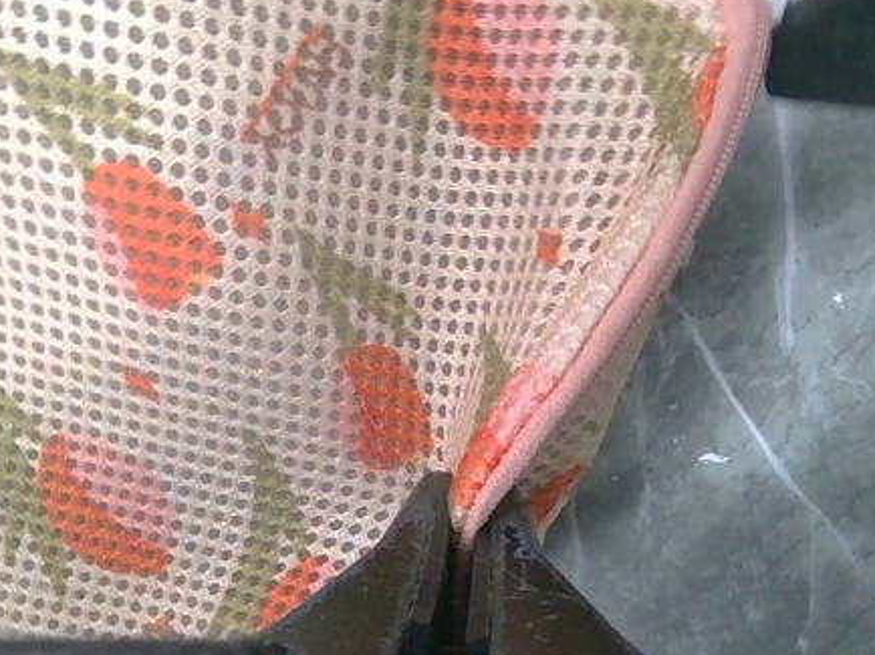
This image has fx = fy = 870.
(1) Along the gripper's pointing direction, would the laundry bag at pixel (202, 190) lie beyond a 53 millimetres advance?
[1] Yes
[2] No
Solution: [2] No
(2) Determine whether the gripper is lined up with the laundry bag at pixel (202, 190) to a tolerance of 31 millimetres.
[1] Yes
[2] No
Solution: [2] No
